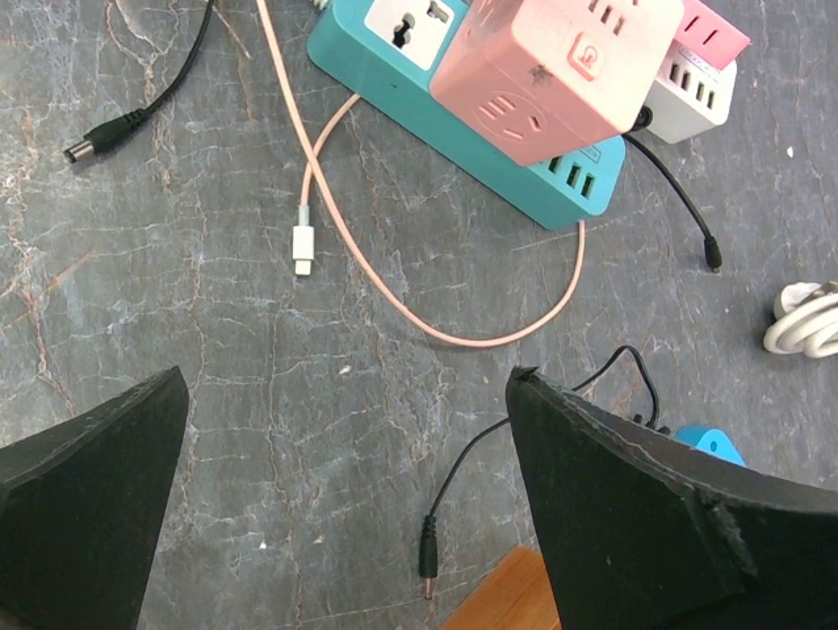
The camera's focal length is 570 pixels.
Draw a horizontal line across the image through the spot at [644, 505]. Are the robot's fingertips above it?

Yes.

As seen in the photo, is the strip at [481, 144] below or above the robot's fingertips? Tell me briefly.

In the photo, the strip at [481, 144] is above the robot's fingertips.

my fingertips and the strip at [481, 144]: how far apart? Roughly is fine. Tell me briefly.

Looks like 6 in.

